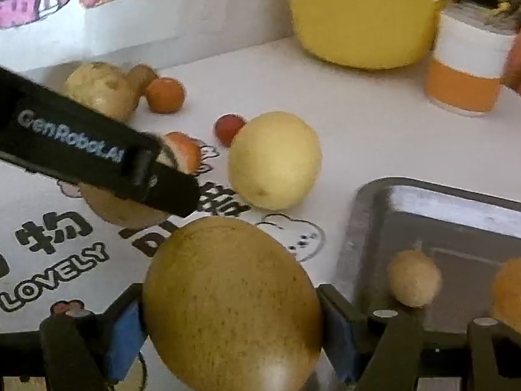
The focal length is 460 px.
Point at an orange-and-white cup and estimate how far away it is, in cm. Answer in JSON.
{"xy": [472, 52], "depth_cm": 39.3}
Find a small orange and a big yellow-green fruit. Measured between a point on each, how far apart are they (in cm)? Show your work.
Small orange: at (167, 96), depth ≈ 37.3 cm
Big yellow-green fruit: at (228, 304), depth ≈ 11.4 cm
Gap in the image plane ≈ 11.4 cm
Depth gap = 37.3 − 11.4 = 25.9 cm
Distance = √(gap in the image plane² + depth gap²) = √(11.4² + 25.9²) = 28.3 cm
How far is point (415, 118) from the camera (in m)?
0.410
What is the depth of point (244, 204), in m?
0.285
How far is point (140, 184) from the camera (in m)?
0.125
